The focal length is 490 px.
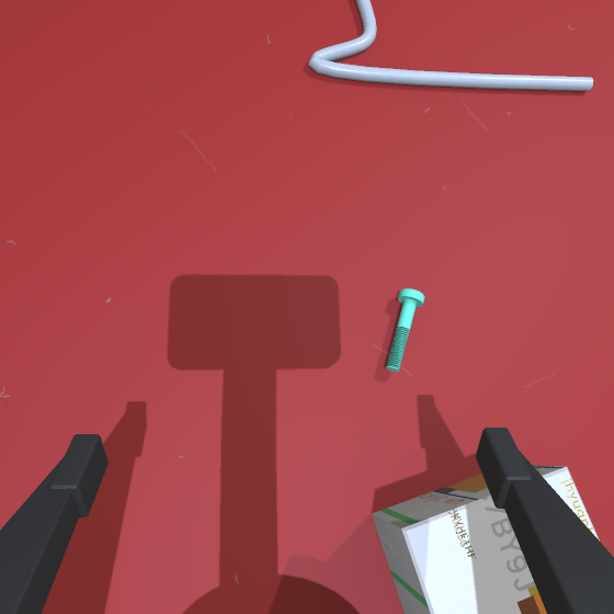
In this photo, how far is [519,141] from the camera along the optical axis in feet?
0.707

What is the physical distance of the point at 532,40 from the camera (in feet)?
0.767

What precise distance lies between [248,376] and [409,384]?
0.192 ft

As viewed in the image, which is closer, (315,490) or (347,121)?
(315,490)

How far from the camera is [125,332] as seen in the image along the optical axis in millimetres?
175

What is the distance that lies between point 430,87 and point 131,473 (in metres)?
0.200

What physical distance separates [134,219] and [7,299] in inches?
2.08

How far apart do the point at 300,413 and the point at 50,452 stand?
84 mm

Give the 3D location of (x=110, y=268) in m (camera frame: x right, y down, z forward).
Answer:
(-0.073, -0.014, 0.182)

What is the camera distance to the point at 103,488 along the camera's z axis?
0.524 ft

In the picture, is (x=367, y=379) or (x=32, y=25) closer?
(x=367, y=379)

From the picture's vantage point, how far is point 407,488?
0.168 metres

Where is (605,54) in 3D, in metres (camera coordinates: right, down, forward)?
(0.144, -0.121, 0.235)

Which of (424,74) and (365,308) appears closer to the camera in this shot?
(365,308)

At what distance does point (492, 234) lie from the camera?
0.201 meters

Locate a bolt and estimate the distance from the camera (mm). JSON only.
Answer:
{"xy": [404, 326], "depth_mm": 178}

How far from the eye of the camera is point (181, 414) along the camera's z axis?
16.9 centimetres

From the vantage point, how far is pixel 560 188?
0.690 feet
